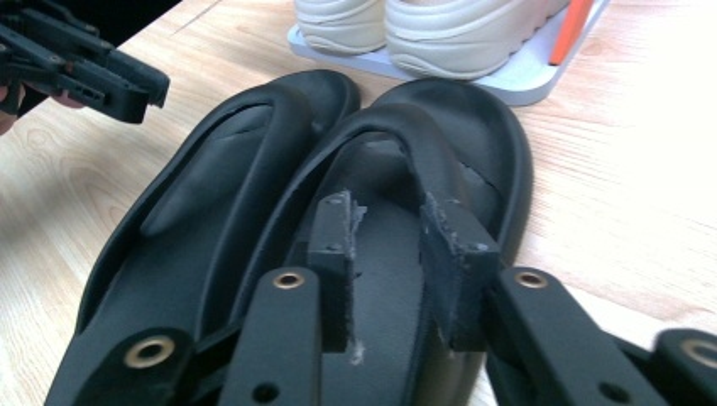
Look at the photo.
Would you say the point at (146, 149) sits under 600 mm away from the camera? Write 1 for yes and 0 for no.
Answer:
1
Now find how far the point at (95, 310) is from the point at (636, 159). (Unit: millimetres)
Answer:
305
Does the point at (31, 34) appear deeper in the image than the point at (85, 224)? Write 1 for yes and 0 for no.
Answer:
0
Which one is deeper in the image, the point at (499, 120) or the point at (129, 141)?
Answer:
point at (129, 141)
